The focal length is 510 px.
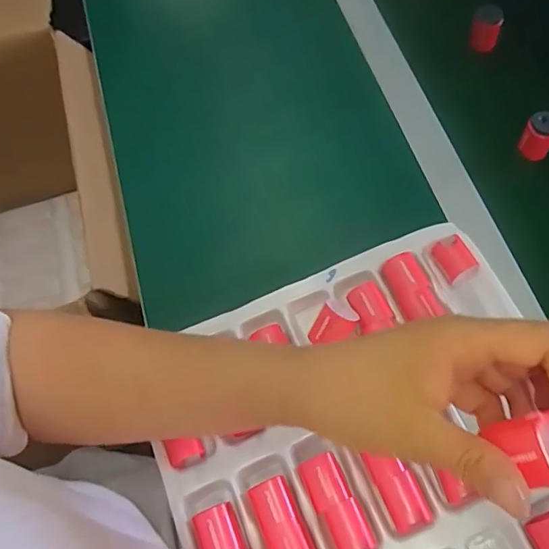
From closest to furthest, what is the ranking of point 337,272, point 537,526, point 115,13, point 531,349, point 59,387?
point 531,349, point 59,387, point 537,526, point 337,272, point 115,13

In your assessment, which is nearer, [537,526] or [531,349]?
[531,349]

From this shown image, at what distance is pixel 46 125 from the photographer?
0.728 meters

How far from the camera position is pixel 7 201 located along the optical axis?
2.680 feet

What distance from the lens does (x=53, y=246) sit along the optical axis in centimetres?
83.6

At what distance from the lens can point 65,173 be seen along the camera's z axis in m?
0.794

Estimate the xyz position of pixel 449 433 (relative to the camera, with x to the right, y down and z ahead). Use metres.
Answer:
(0.077, 0.070, 0.218)

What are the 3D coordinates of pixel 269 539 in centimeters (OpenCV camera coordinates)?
(-0.3, 18.8, 36.2)

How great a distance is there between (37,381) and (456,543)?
0.301 metres

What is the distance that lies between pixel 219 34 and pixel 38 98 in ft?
1.049

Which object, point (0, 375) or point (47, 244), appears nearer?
point (0, 375)

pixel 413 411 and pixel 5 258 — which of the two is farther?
pixel 5 258

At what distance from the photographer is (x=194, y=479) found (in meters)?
0.395

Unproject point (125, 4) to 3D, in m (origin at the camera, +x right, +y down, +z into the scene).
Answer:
(-0.216, -0.398, 0.777)

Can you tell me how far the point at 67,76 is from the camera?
2.122ft

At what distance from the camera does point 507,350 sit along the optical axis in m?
0.214

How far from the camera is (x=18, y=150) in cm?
76.0

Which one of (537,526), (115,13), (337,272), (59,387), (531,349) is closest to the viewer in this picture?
(531,349)

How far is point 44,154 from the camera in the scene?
2.521 feet

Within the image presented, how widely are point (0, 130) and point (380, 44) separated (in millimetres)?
653

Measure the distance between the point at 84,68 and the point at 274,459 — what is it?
512 mm

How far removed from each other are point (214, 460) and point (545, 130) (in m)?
0.432

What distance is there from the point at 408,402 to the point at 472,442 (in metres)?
0.031
